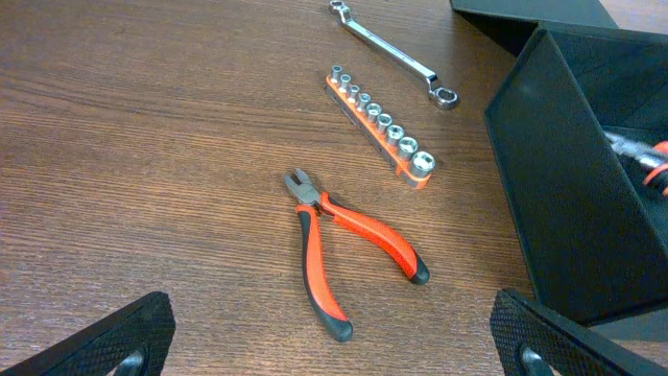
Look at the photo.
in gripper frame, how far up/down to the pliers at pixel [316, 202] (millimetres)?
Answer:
Shift 30 mm down.
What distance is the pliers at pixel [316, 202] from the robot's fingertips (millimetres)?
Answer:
Roughly 123 mm.
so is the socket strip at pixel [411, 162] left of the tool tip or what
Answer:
No
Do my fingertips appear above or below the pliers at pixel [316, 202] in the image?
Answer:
In the image, the fingertips are below the pliers at pixel [316, 202].
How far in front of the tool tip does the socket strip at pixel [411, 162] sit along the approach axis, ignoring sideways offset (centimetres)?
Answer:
It's 14.5 cm.
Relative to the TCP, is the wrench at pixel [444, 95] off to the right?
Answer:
Yes
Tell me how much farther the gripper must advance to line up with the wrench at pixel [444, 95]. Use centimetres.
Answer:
Still 22.6 cm.
